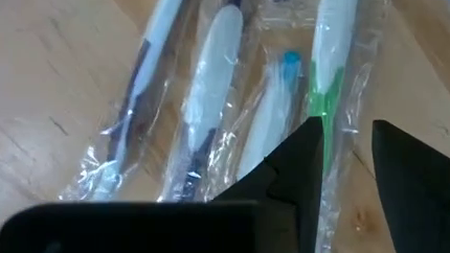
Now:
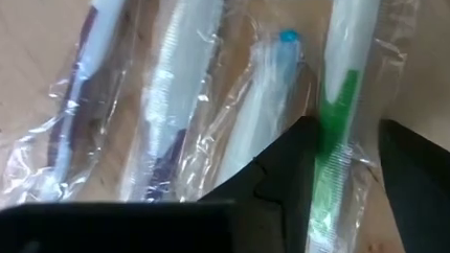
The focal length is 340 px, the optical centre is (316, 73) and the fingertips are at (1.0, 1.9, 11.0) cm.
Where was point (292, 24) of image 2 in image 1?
[294, 48]
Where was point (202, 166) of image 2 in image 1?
[227, 157]
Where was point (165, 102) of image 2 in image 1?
[200, 108]
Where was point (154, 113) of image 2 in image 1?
[191, 117]
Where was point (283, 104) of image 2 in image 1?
[288, 107]
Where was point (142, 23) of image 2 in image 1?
[182, 52]
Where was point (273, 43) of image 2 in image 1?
[280, 62]
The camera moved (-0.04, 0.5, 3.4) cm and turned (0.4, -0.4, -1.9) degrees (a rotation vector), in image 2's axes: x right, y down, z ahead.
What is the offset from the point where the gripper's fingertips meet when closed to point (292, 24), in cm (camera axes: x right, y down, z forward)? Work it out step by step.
Same point in image 1: (294, 48)
Lens distortion: small
With the camera's turn undone = (294, 48) rotated by (-0.4, 0.4, 1.9) degrees = (297, 50)
Disparity in y = 50 - 24 = 26 px
Pixels from centre = 50 - 73 = -23 px
Depth = (focal length * move down - pixels from centre * move ahead) / disparity = (340 * 0.5 - (-23) * 3.4) / 26 = (170 - (-78.2)) / 26 = 248.2 / 26 = 9.5 cm
Right of the camera = (x - centre x) * depth / focal length = (292 - 316) * 9.5 / 340 = -0.7 cm
Down from the camera = (y - centre y) * depth / focal length = (24 - 73) * 9.5 / 340 = -1.4 cm
Offset = (right, down, depth) - fingertips = (-0.7, -1.4, 9.5) - (1.0, 1.9, 11.0) = (-1.7, -3.3, -1.5) cm
Would the fingertips close on that exact spot? no
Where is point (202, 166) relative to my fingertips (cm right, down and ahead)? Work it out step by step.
Same point in image 1: (227, 157)
Lens distortion: small
With the camera's turn undone = (227, 157) rotated by (-0.4, 0.4, 1.9) degrees = (227, 156)
Disparity in x = 227 - 202 = 25 px
Pixels from centre = 227 - 316 = -89 px
Depth = (focal length * move right - pixels from centre * move ahead) / disparity = (340 * (-0.04) - (-89) * 3.4) / 25 = (-13.6 - (-302.6)) / 25 = 289 / 25 = 11.6 cm
Right of the camera = (x - centre x) * depth / focal length = (202 - 316) * 11.6 / 340 = -3.9 cm
Down from the camera = (y - centre y) * depth / focal length = (166 - 73) * 11.6 / 340 = 3.2 cm
Offset = (right, down, depth) - fingertips = (-3.9, 3.2, 11.6) - (1.0, 1.9, 11.0) = (-4.9, 1.3, 0.6) cm
Would the fingertips close on that exact spot? maybe
